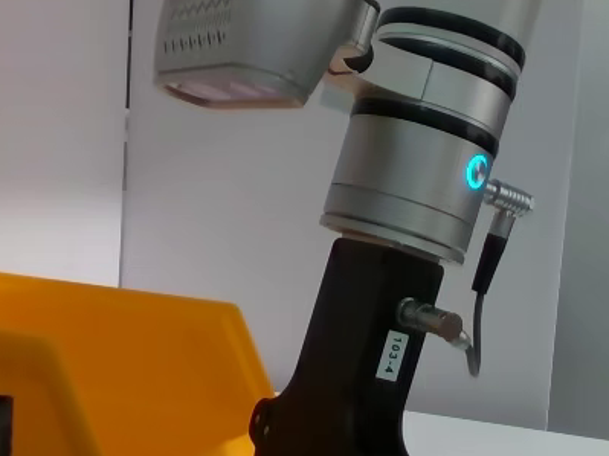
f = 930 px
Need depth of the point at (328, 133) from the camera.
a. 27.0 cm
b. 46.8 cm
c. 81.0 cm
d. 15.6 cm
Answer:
c.
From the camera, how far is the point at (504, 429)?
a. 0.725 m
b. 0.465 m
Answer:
a.
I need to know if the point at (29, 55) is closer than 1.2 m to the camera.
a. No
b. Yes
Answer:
b.
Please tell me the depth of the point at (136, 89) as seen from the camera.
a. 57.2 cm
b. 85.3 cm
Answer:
b.
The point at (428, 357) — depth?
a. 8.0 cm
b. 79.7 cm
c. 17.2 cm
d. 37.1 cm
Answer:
b.
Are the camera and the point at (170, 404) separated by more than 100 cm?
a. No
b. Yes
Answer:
a.
